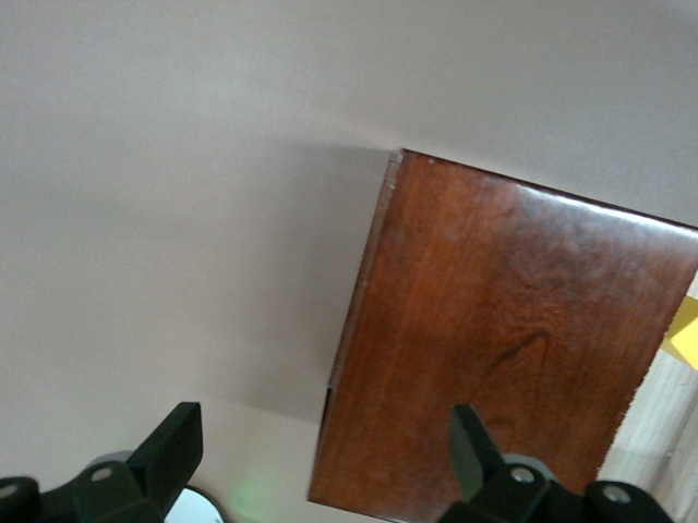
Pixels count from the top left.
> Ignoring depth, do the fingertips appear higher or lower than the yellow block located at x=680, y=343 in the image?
lower
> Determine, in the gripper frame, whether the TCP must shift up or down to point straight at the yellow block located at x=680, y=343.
down
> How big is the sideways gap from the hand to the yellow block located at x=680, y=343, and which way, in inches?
right by 12.5 in
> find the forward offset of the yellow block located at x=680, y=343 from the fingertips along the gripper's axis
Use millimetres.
~229 mm
